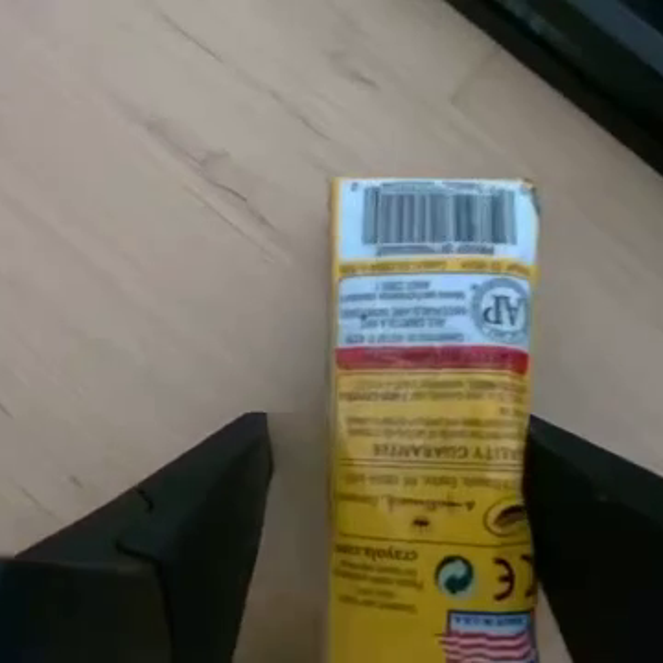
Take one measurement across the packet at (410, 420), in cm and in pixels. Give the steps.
Real span ≈ 2.7 cm
Edges: (332, 420), (527, 420)
Span in the image = 527 − 332 = 195 px
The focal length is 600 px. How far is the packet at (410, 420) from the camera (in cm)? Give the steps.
Depth = focal length × real span ÷ span in the image = 600 × 2.7 ÷ 195 = 8.3 cm
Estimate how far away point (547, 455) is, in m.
0.086
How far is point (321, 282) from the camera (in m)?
0.099
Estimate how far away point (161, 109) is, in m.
0.102
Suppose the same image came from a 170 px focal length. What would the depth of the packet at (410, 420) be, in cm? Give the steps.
Depth = focal length × real span ÷ span in the image = 170 × 2.7 ÷ 195 = 2.4 cm
